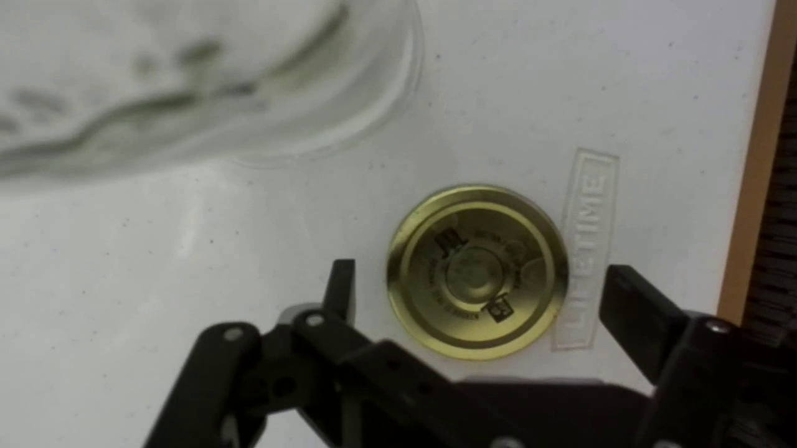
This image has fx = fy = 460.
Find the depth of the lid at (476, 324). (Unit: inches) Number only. 6.8
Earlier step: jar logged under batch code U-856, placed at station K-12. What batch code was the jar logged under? U-856
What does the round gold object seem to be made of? It seems to be made of metal.
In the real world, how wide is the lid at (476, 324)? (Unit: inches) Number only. 2.6
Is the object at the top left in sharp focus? No, it's blurry
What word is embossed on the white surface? LIFETIME
